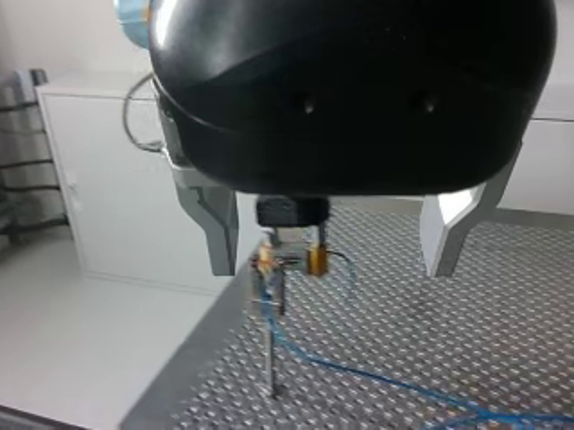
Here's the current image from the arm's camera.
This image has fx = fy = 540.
Prompt: Is the spot at (15, 149) at a shallower depth than the spot at (257, 373)?
Response: No

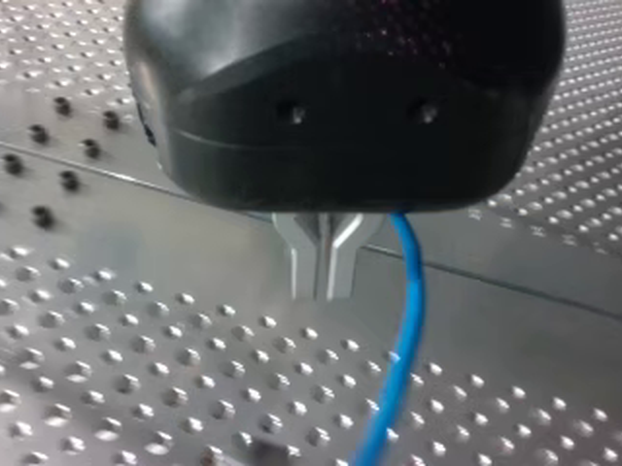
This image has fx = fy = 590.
Prompt: Is the spot at (599, 272) at a shallower depth than the spot at (276, 414)?
Response: No

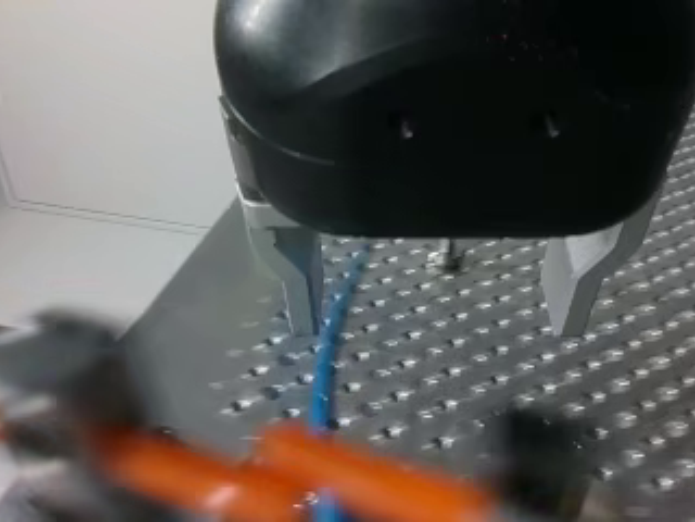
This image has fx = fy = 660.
Prompt: Is the spot at (131, 51) at a shallower depth than the spot at (235, 270)?
Response: No

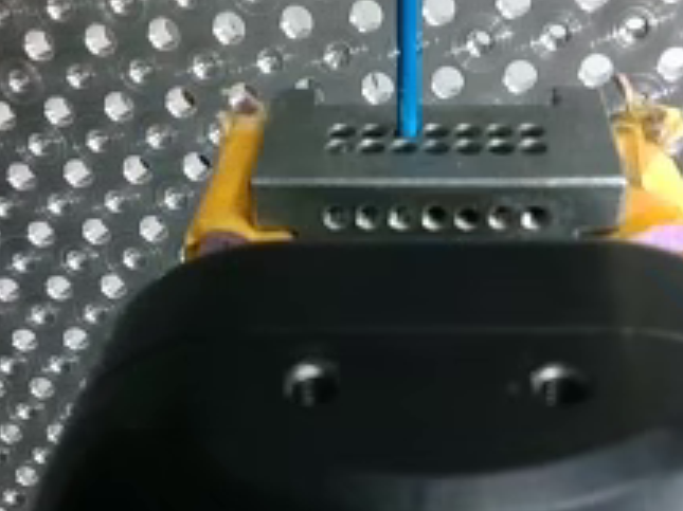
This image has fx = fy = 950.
Prompt: Is the spot at (493, 303) at a shallower depth than the spot at (443, 147)?
Response: Yes

